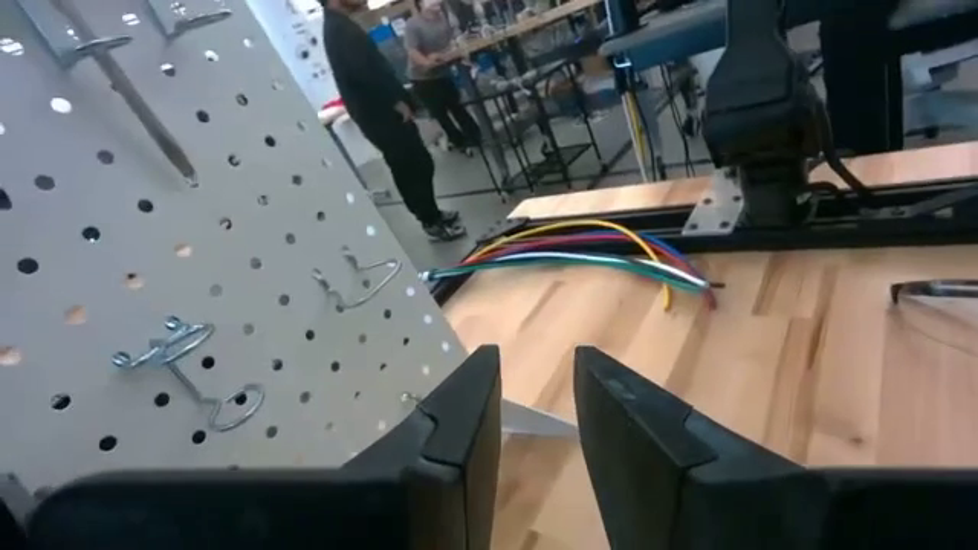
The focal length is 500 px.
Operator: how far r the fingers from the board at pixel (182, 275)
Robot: 200 millimetres
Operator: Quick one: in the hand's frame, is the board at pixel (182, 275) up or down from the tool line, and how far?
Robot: 22 millimetres down
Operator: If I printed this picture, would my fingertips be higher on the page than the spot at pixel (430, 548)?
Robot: yes
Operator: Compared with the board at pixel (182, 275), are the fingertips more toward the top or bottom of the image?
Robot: bottom
